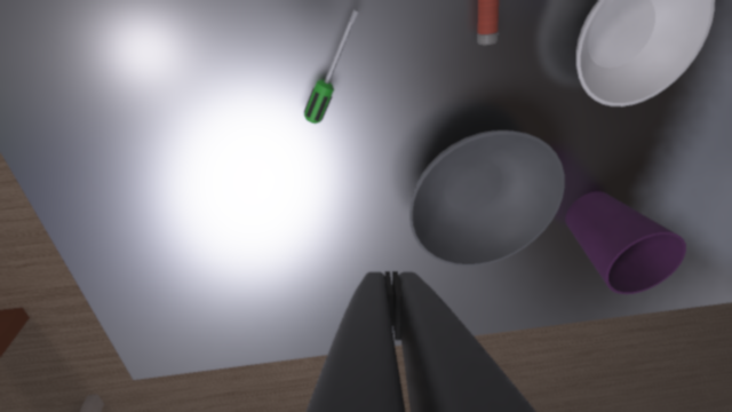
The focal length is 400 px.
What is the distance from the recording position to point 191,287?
0.493 meters

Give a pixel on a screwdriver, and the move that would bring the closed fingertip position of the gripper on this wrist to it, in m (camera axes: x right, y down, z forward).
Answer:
(325, 87), offset (-0.045, -0.137, 0.226)

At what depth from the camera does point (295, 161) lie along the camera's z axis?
419 mm

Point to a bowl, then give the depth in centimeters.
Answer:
(486, 198), 47.3 centimeters

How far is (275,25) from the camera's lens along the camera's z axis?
34.6 cm

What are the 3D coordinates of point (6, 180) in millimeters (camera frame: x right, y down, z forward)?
(-1208, -86, 1338)

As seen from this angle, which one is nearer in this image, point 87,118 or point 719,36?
point 87,118

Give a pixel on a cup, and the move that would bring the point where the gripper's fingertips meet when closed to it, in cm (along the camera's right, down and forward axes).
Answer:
[617, 232], offset (26.0, -0.1, 28.8)

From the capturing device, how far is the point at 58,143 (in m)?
0.377

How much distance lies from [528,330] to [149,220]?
7.096ft

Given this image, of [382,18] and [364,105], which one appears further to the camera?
[364,105]

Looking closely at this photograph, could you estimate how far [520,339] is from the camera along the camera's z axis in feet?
7.212

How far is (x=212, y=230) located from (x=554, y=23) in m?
0.412

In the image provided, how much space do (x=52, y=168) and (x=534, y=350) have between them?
95.70 inches

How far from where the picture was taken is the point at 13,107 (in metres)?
0.354

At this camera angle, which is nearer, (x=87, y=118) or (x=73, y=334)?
(x=87, y=118)

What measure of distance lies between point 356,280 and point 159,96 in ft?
1.013

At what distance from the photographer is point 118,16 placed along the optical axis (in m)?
0.328

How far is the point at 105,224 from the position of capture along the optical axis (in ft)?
1.411

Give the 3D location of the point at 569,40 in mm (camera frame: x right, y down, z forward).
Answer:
(197, -161, 387)
